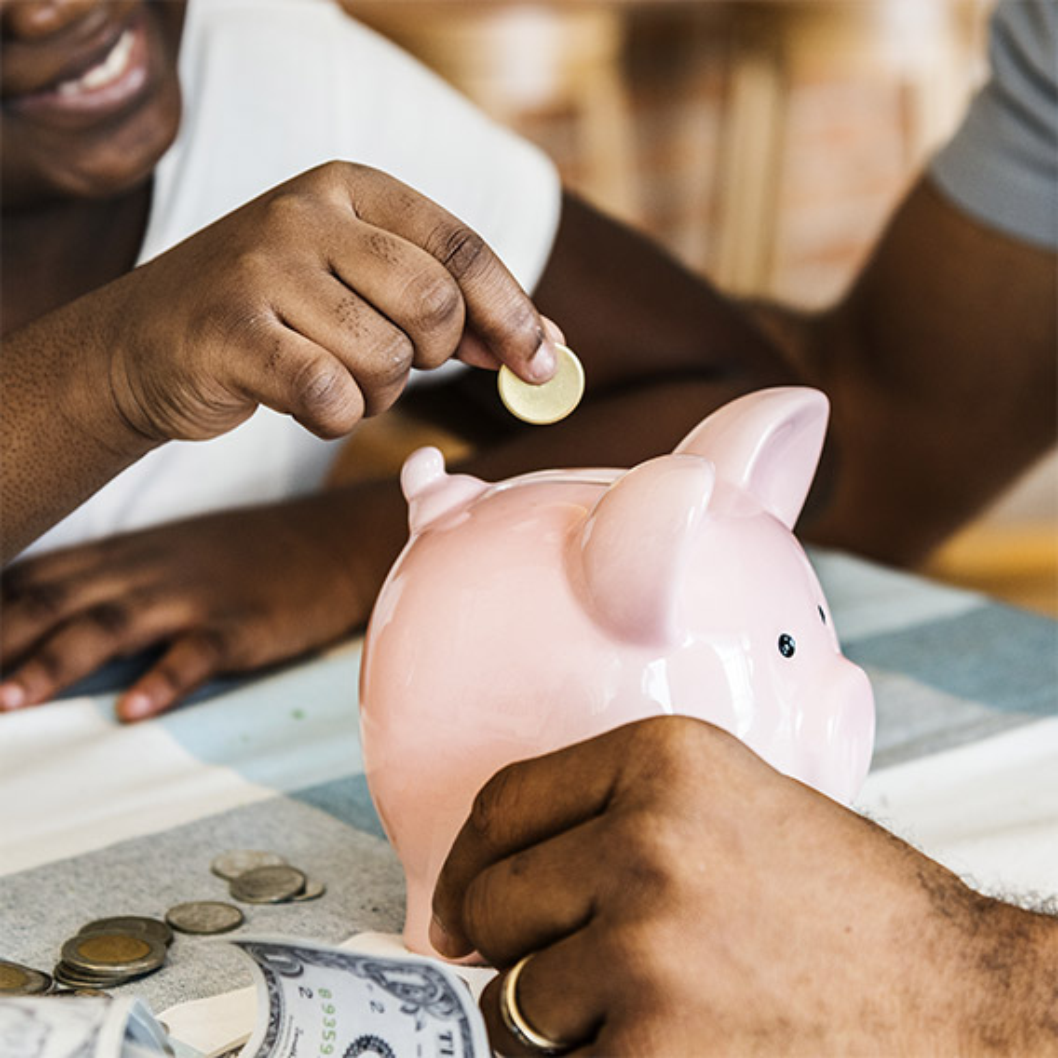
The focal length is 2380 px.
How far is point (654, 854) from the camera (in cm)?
58.2
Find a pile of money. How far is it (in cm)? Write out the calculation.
Location: (112, 952)
Opposite edges: (54, 973), (172, 932)
Apparent span = √((172 − 54)² + (973 − 932)²) = 125 px
Real span ≈ 3.6 cm
Distance from the camera = focal length × real span / apparent span = 2380 × 3.6 / 125 = 68.5 cm
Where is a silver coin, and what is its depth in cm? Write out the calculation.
Location: (112, 954)
Opposite edges: (62, 954), (164, 952)
Apparent span = √((164 − 62)² + (954 − 952)²) = 102 px
Real span ≈ 3.0 cm
Distance from the camera = focal length × real span / apparent span = 2380 × 3.0 / 102 = 70.0 cm
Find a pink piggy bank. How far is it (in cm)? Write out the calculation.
Location: (602, 623)
Opposite edges: (362, 718), (798, 544)
Apparent span = √((798 − 362)² + (718 − 544)²) = 469 px
Real span ≈ 13.3 cm
Distance from the camera = focal length × real span / apparent span = 2380 × 13.3 / 469 = 67.5 cm
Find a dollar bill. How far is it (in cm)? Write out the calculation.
Location: (358, 1004)
Opposite edges: (257, 991), (483, 1023)
Apparent span = √((483 − 257)² + (1023 − 991)²) = 228 px
Real span ≈ 5.9 cm
Distance from the camera = focal length × real span / apparent span = 2380 × 5.9 / 228 = 61.6 cm
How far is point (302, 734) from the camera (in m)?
0.906
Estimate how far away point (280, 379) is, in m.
0.685
